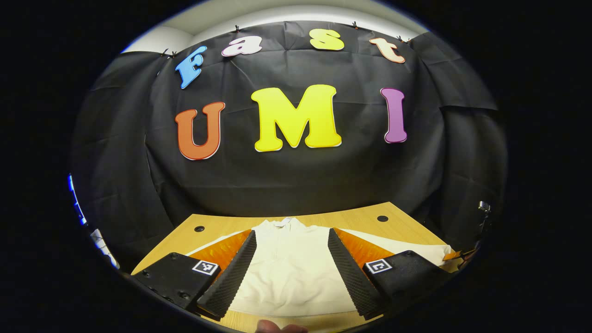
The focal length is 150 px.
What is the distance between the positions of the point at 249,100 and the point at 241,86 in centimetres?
10.3

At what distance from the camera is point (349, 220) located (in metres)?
0.572

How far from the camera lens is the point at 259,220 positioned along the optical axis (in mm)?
630

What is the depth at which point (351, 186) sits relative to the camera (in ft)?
2.052

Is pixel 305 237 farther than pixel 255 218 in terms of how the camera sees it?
No

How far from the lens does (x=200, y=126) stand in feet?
1.876

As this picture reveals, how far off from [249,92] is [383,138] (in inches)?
24.41

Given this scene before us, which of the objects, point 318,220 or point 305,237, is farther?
point 318,220

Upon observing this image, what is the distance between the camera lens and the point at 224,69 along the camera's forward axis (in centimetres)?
51.1

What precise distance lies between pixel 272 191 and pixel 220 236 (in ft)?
1.035

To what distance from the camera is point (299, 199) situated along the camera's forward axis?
635 mm

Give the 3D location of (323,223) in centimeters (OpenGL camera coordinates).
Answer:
(12.0, -25.5, -57.9)

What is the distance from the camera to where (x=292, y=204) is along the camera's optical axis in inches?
25.28

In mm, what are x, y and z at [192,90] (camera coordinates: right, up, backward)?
(-540, 477, -527)

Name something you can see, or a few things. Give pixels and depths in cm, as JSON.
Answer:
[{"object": "wooden table", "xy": [360, 222], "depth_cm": 54.2}, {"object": "cream long-sleeved garment", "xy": [291, 273], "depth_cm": 31.3}]

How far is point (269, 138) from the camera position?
0.564 meters

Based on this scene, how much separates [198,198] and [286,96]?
0.701m
